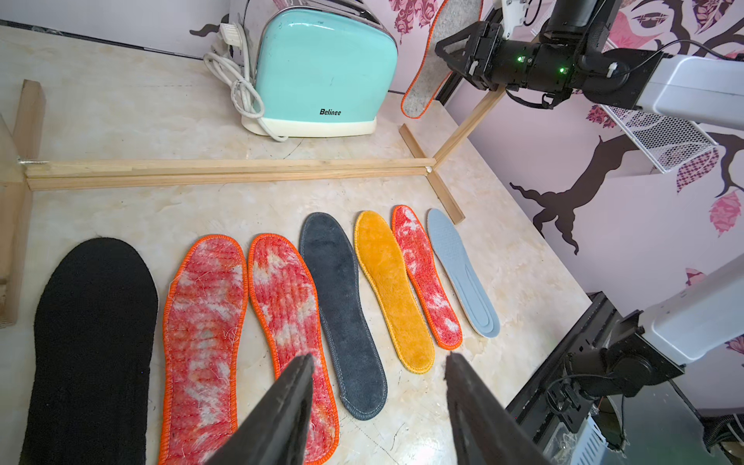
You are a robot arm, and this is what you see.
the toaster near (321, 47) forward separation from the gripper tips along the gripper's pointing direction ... 376 mm.
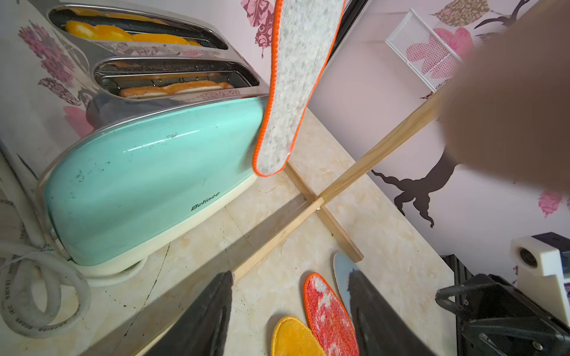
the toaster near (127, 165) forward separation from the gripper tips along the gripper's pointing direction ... 54 mm.
